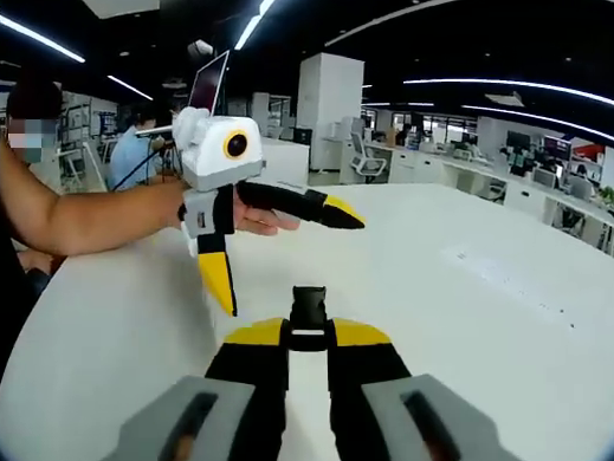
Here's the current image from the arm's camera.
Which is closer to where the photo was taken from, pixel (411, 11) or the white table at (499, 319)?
white table at (499, 319)

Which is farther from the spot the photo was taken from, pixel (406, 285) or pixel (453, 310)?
pixel (406, 285)

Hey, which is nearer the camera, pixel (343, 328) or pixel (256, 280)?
pixel (343, 328)

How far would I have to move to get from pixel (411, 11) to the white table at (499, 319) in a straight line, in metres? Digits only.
3.590

